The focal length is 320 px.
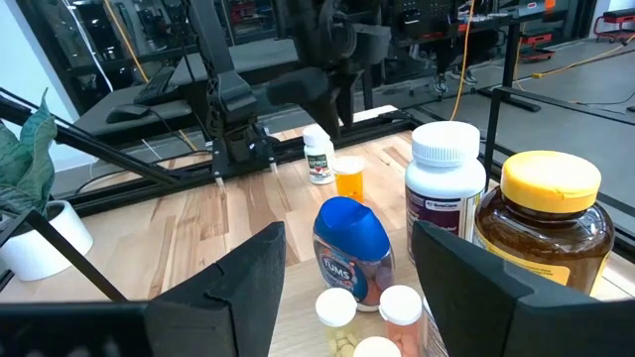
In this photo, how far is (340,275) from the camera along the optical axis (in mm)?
247

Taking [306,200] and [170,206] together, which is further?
[170,206]

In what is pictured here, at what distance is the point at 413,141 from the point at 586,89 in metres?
3.568

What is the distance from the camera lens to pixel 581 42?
4027 millimetres

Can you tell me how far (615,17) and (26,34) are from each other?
19.833 feet

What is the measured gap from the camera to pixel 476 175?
0.798 ft

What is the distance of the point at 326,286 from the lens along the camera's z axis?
300 mm

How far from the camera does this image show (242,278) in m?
0.066

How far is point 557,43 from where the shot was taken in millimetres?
3907

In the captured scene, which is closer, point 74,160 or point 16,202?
point 16,202

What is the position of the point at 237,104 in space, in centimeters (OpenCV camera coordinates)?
(-15.0, -13.1, 55.8)

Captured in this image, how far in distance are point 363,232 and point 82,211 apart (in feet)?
1.878

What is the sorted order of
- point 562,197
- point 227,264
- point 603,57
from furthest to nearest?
point 603,57 > point 562,197 > point 227,264

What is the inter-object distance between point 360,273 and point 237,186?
0.398 meters

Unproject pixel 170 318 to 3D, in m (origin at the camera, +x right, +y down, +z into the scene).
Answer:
(-0.019, 0.017, 0.039)

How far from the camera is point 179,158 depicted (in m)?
0.730

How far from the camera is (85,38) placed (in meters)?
2.903
